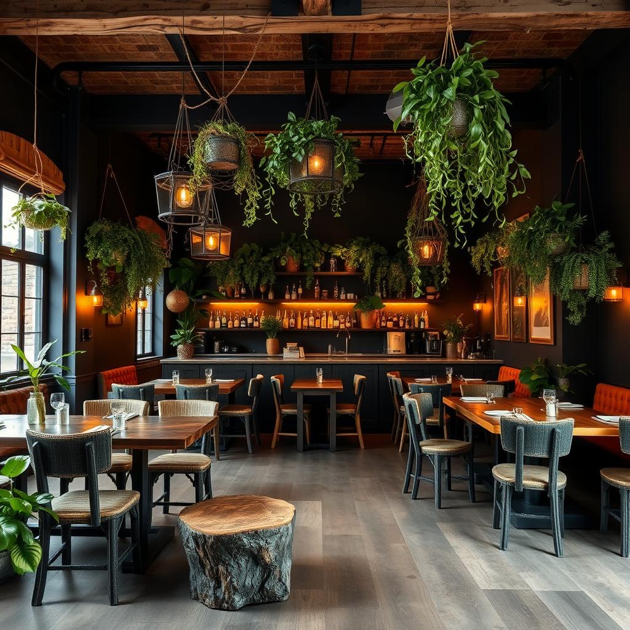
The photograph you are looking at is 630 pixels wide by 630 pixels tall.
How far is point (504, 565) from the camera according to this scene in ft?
12.0

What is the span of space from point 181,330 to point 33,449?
20.4 feet

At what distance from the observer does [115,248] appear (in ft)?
22.1

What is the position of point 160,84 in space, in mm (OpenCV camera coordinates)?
(-1840, -2751, 6844)

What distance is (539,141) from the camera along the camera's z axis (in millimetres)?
7117

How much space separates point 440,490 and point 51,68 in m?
6.11

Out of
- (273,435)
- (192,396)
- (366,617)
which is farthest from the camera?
(273,435)

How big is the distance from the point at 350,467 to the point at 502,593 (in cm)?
313

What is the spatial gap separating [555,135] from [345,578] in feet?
18.0

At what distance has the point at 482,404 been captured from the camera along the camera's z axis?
205 inches

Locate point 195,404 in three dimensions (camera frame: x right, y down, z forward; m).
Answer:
(-1.00, 0.75, 4.82)

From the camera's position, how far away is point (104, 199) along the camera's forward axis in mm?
7543

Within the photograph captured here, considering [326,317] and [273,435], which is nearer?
[273,435]

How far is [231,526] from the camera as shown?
122 inches

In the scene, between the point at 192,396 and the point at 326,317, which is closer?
the point at 192,396

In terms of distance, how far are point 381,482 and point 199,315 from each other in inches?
210

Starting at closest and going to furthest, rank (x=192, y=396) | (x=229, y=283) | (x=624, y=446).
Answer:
(x=624, y=446) < (x=192, y=396) < (x=229, y=283)

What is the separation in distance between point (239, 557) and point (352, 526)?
1.52m

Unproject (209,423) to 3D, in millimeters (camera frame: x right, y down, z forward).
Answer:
(-767, 790, 4168)

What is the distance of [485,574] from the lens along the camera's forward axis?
351 cm

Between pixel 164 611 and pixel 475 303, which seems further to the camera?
pixel 475 303

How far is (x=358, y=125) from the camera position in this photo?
701 cm

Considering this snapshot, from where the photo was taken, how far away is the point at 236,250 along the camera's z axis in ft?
32.2
